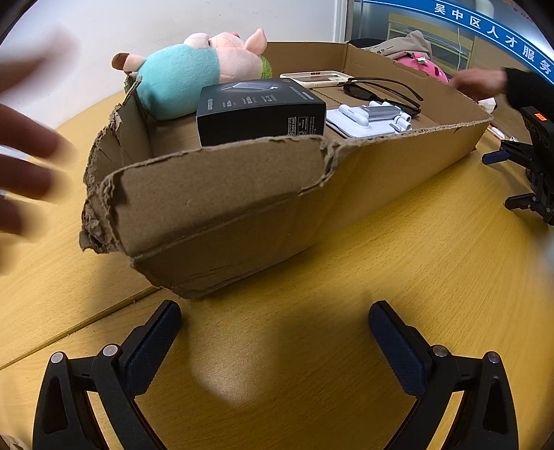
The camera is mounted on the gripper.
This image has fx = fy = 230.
Is the surface at <378, 385> in front of the surface at <167, 140>, as seen from the camera? Yes or no? yes
For this photo, is the surface at <393, 412> or the surface at <384, 57> closer to the camera? the surface at <393, 412>
What's the z-distance of the surface at <263, 273> from the camera (centimeters)? Roughly is fine. about 12 cm
In this image, is the surface at <291, 306> over 5 cm away from the camera? Yes or no? yes
Guess how far the surface at <249, 359> is from the lens. Measure in centimeters. Roughly is fine. about 9 cm
In the actual world, the surface at <384, 57> is how far from the surface at <167, 140> (centimeters)? Roughly is fine. about 37 cm
